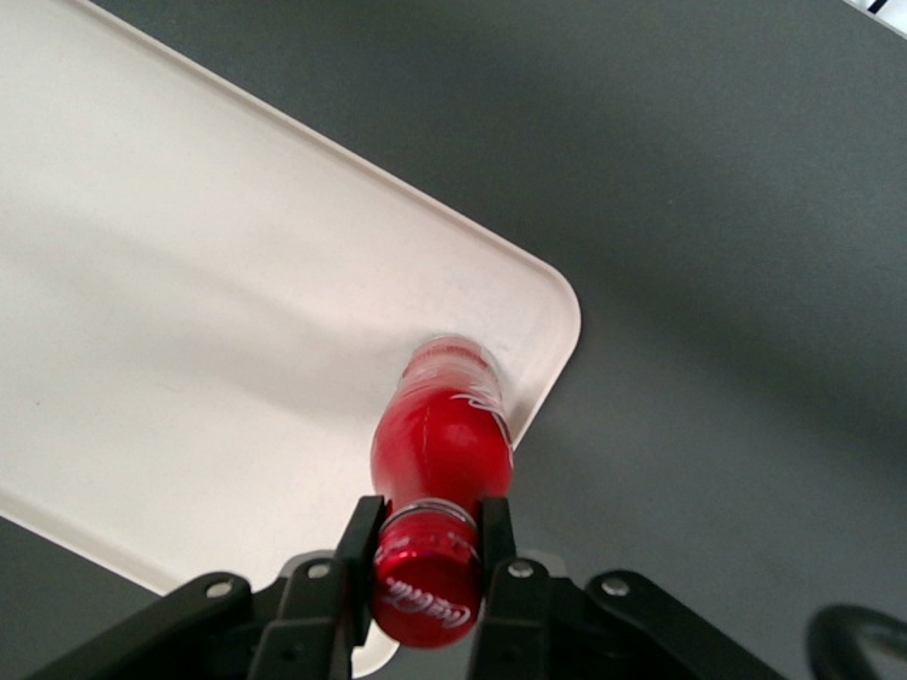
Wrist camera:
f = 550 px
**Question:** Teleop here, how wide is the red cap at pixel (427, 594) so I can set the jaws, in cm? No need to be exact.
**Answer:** 2 cm

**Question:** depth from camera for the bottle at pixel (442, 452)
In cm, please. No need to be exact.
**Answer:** 16 cm

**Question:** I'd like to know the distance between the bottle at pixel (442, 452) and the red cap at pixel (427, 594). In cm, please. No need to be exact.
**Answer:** 5 cm

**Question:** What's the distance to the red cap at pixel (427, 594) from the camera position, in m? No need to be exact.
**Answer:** 0.12 m

